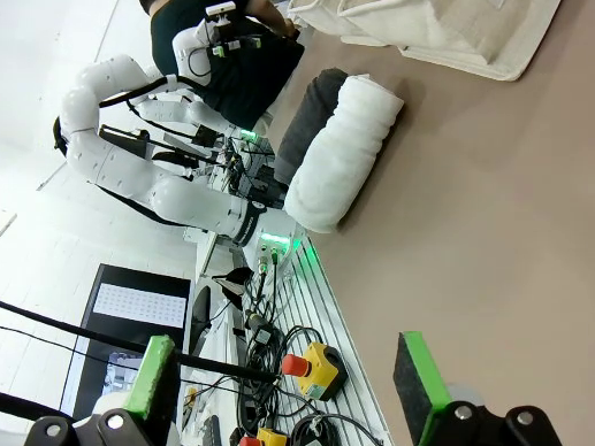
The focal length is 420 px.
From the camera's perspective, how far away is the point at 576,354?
0.700 ft

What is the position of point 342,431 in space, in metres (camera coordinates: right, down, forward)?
(0.077, 0.353, 0.640)

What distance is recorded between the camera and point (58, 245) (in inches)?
142.85

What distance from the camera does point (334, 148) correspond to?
516 mm

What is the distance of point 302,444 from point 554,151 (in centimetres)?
62.3

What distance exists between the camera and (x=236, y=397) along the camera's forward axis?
1.08 meters

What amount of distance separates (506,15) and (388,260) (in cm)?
28.3

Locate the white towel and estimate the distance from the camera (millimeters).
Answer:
(342, 153), 511 millimeters

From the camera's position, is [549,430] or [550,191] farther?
[550,191]

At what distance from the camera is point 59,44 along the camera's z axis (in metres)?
3.77

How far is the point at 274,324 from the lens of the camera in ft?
3.53

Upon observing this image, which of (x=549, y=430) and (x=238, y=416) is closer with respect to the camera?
(x=549, y=430)

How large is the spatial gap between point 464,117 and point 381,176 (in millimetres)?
148

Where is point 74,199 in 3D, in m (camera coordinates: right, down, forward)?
(-2.556, -0.289, 4.287)

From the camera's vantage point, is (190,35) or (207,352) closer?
(190,35)

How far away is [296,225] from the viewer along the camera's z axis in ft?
3.69

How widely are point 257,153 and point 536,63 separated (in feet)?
6.51

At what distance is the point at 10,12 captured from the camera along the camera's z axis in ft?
11.16
